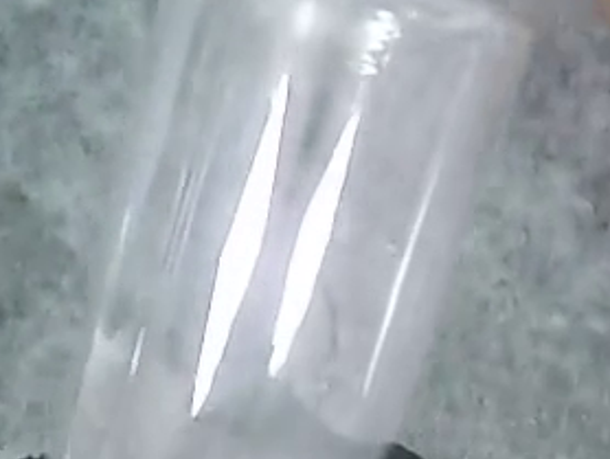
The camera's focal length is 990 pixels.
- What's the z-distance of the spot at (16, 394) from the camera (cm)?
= 20.7
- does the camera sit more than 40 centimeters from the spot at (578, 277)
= no
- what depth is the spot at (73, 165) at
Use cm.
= 20.5
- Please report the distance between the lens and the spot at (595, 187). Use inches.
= 8.5
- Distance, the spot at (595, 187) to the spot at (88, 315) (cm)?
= 10.9
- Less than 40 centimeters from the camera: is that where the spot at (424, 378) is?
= yes
